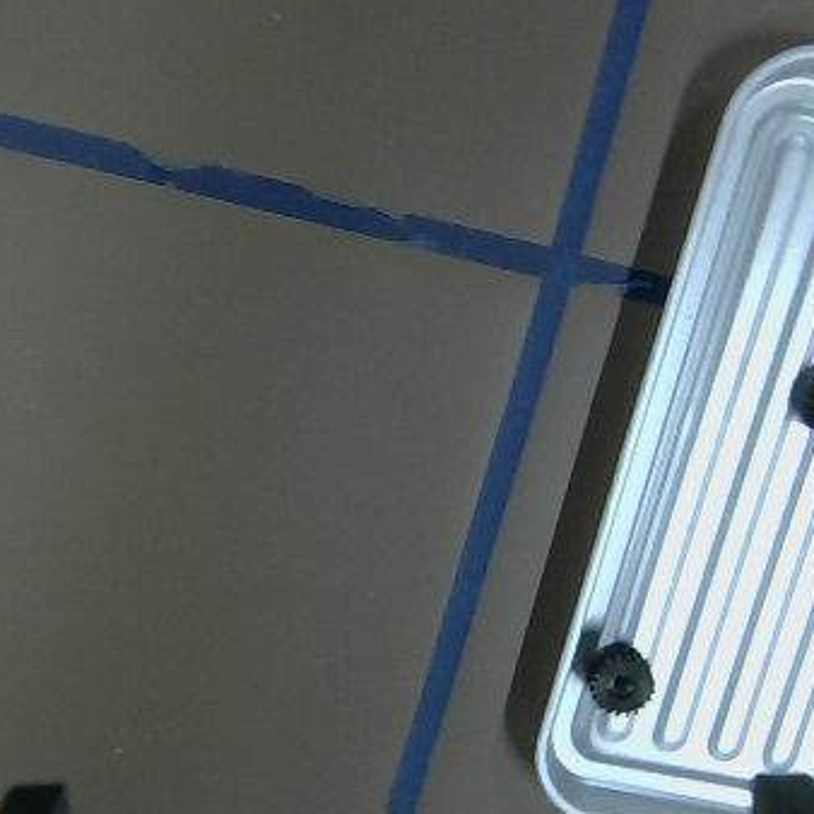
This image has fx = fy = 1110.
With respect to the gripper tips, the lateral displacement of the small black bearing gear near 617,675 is 8.4 centimeters right.
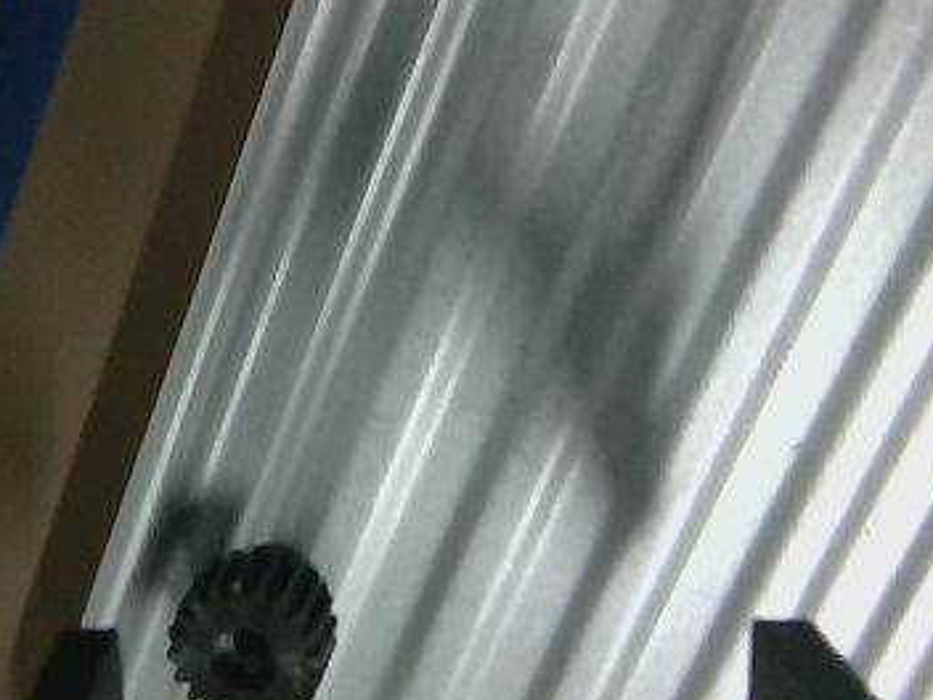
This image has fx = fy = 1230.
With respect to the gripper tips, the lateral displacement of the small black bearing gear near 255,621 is 2.3 centimeters left.
